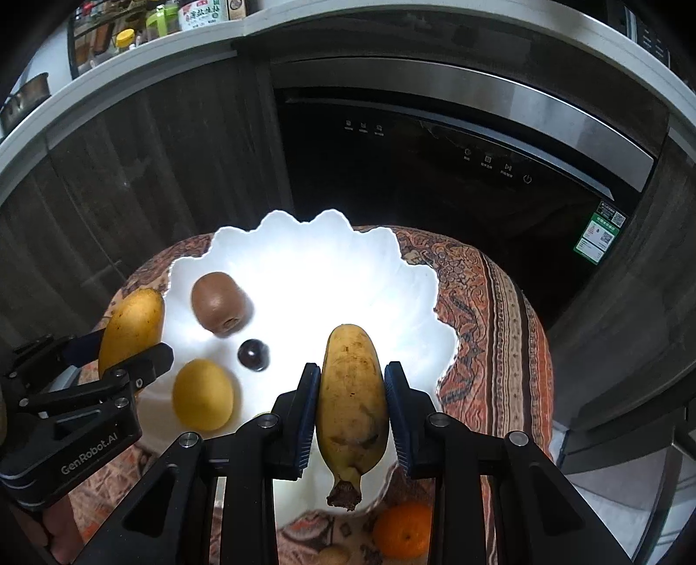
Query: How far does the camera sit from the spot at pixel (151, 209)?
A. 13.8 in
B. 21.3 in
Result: A
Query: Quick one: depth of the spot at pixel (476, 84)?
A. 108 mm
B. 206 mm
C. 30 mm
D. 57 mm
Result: B
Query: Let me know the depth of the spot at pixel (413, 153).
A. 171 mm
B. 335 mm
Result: B
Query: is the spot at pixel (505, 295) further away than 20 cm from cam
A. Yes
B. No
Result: A
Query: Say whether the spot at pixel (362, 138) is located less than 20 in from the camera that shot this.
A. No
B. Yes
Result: B
